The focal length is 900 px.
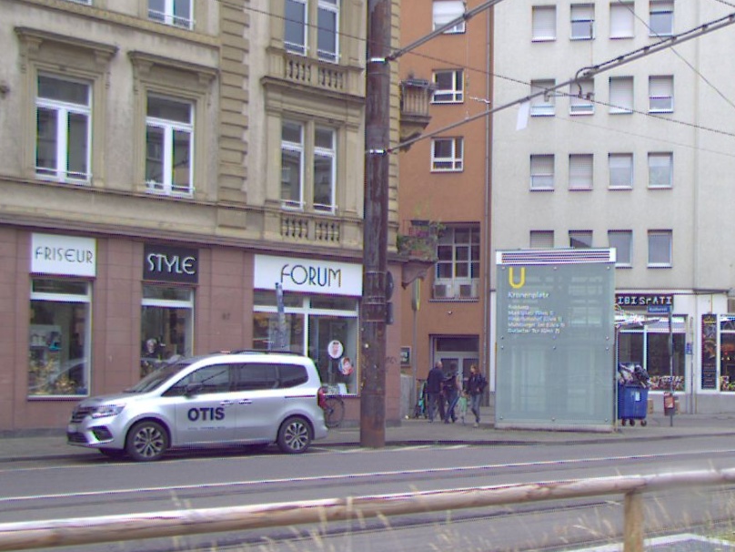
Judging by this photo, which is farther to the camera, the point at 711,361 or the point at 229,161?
the point at 711,361

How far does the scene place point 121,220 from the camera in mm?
19548

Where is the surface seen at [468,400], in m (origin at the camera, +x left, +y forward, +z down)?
(-2.72, 23.69, 3.20)

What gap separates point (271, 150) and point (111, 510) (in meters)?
13.9

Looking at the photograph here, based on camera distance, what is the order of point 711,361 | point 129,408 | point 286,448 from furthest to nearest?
point 711,361 > point 286,448 > point 129,408

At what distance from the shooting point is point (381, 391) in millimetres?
18384

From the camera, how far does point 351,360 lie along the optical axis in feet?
74.7

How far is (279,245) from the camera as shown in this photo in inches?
849

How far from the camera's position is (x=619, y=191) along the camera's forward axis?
35360 millimetres

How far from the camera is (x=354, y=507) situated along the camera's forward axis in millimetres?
8852

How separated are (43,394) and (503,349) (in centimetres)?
1078

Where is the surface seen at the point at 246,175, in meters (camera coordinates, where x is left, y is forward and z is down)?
(2.73, 21.36, -2.21)

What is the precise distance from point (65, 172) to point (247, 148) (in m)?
4.04

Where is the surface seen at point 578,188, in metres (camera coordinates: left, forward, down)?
(-8.53, 35.72, -3.39)

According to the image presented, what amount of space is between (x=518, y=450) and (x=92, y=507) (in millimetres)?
8472

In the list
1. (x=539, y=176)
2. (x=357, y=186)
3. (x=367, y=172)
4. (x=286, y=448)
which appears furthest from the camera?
(x=539, y=176)

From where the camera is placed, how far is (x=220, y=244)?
20.8 m

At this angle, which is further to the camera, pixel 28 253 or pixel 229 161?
pixel 229 161

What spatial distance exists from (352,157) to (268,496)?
14192 millimetres

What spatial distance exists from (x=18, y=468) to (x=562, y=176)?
2721 centimetres

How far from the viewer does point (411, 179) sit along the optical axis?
123ft

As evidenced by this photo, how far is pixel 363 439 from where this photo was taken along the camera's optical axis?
18063 mm

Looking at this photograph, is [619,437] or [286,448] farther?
[619,437]
